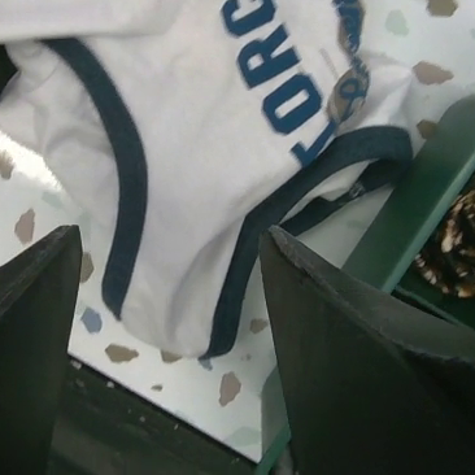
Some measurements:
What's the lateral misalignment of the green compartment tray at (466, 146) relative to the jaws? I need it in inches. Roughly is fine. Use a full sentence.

The arm's lateral step to align the jaws with the green compartment tray at (466, 146) is 5in to the right.

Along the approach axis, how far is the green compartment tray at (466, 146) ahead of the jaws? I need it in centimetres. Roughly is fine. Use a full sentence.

Looking down the gripper's axis, the fingertips are behind the green compartment tray at (466, 146) by 6cm.

